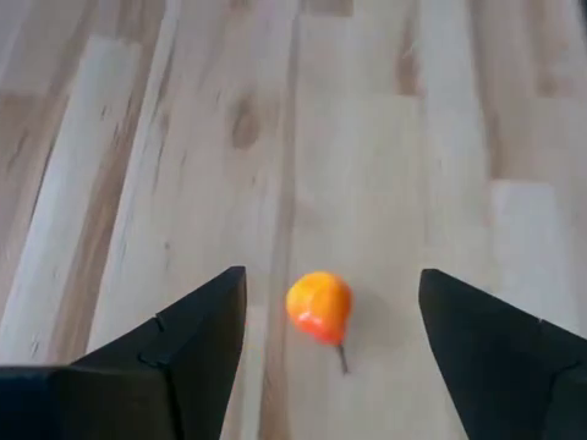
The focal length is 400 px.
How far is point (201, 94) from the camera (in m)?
0.253
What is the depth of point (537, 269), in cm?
23.3
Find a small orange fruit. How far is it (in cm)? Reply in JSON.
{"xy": [319, 306], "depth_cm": 18.6}
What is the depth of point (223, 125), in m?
0.247
